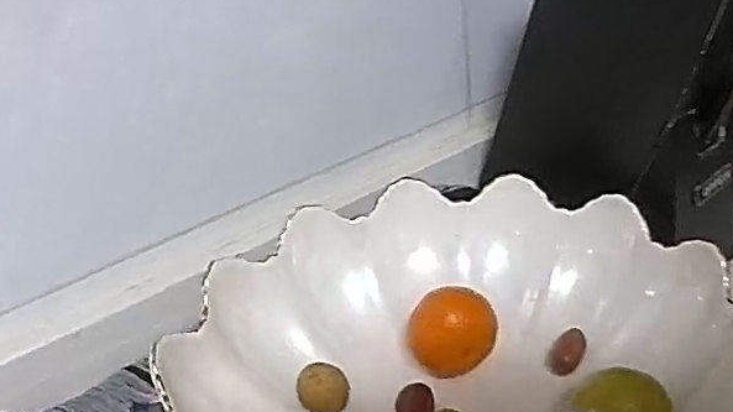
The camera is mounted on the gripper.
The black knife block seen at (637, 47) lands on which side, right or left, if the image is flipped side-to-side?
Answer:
Left
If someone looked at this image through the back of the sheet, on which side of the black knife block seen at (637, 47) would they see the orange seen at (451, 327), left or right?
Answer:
Right
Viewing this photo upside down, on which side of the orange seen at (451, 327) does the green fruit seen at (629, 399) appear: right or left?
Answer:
Left
